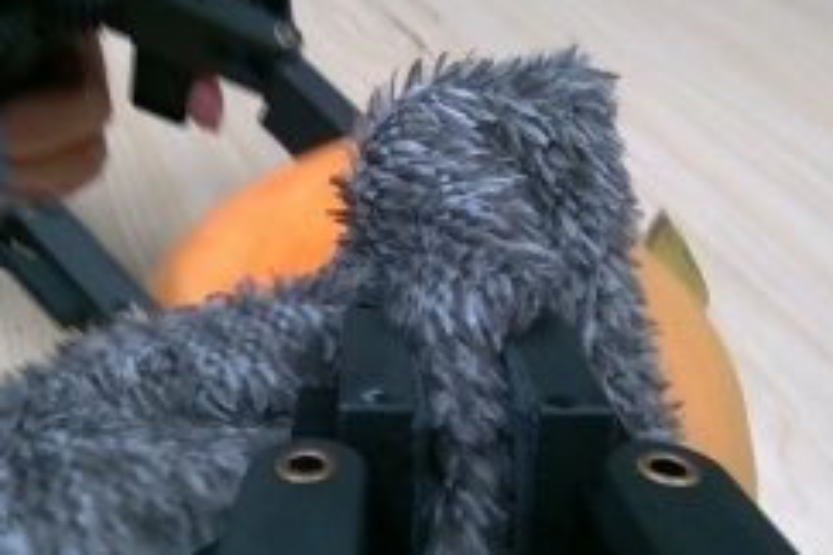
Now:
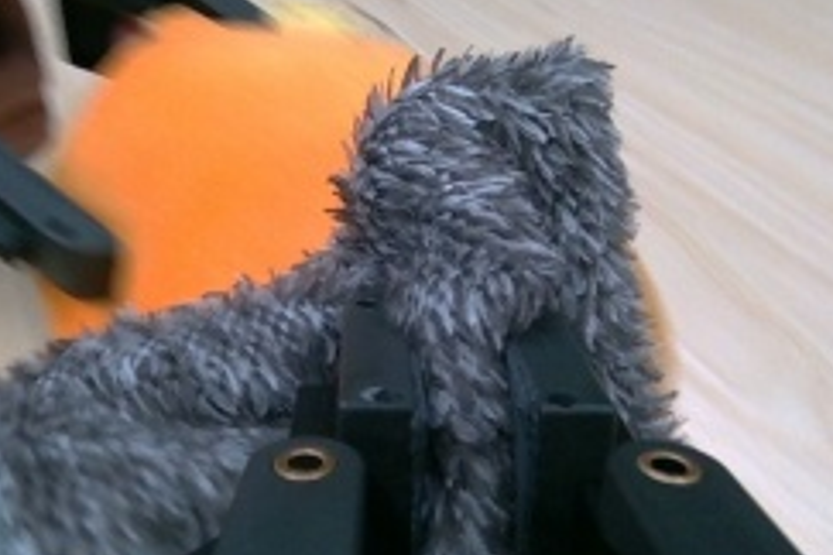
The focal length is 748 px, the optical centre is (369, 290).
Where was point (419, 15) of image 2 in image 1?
[454, 34]
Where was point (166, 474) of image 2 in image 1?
moved
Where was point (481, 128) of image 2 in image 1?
moved
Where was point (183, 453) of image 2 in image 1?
moved
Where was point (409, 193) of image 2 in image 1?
moved
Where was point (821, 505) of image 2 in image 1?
hidden
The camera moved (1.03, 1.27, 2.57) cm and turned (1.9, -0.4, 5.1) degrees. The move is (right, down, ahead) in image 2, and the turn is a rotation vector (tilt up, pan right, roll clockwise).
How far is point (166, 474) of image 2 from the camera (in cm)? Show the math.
In image 1: it moved, so can't triangulate
Depth by eye: about 8.3 cm
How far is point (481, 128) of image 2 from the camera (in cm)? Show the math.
In image 1: it moved, so can't triangulate
Depth by eye: about 9.1 cm
